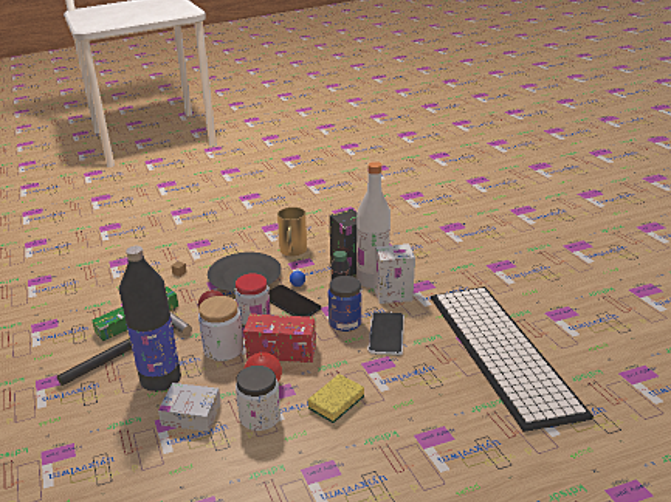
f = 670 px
- pixel (x=293, y=357) z-depth: 1.40 m
- the keyboard @ (x=510, y=361)-pixel (x=185, y=124) closer to camera: the keyboard @ (x=510, y=361)
- the jar @ (x=251, y=296) camera distance: 1.47 m
- viewer distance to the phone @ (x=386, y=333): 1.48 m
- camera proximity pixel (x=233, y=343) vs pixel (x=262, y=409): pixel (x=262, y=409)
- camera range to the box @ (x=281, y=336): 1.38 m
- pixel (x=205, y=392) camera range: 1.27 m
